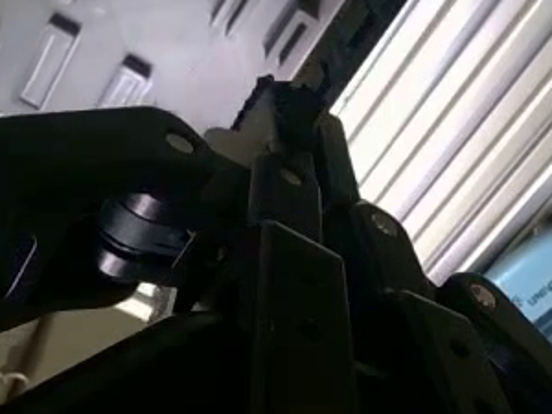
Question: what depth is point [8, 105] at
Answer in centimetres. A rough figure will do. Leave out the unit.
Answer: 44

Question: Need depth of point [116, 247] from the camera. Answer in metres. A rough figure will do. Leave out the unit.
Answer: 0.11

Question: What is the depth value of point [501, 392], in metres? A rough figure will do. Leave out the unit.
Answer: 0.09

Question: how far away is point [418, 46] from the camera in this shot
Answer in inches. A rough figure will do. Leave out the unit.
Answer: 17

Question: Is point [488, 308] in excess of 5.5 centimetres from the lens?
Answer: Yes

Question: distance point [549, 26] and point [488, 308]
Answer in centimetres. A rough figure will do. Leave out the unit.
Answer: 36

